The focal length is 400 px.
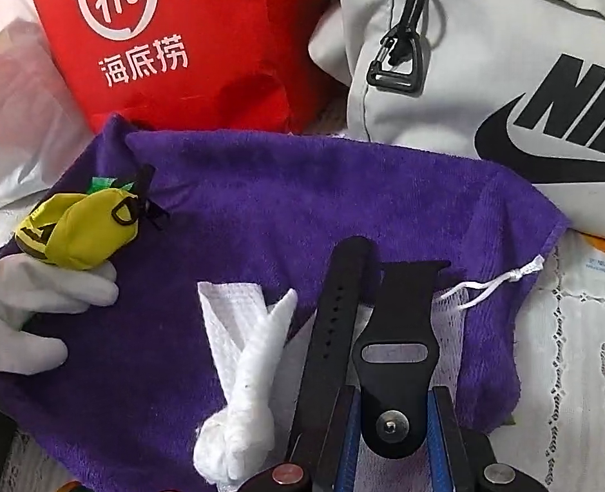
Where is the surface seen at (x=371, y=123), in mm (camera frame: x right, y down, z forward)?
(37, -71, 220)

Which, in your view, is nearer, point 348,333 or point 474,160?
point 348,333

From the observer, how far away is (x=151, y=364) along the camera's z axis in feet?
0.625

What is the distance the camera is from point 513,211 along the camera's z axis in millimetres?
164

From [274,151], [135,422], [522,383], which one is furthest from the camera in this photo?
[274,151]

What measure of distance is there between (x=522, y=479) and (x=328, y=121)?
0.293 m

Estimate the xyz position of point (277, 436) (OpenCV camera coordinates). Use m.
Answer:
(-0.012, 0.069, 0.134)

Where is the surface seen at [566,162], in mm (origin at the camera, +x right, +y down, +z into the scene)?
(124, -45, 159)

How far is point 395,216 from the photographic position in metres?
0.209

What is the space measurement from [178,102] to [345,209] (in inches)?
6.54

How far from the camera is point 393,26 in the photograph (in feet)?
0.616

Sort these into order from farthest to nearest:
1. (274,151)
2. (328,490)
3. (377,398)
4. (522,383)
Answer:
1. (274,151)
2. (522,383)
3. (377,398)
4. (328,490)

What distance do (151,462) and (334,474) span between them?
12.6 centimetres

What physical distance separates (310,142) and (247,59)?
80 mm

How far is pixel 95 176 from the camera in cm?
31.4

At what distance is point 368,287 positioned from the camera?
0.187m

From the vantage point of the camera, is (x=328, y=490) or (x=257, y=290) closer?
(x=328, y=490)

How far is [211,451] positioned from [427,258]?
0.432 feet

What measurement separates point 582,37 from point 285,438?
0.214 metres

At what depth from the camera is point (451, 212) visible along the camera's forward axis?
18.9 centimetres

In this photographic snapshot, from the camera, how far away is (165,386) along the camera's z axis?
7.08 inches

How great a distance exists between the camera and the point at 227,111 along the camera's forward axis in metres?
0.283

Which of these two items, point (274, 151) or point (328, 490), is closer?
point (328, 490)
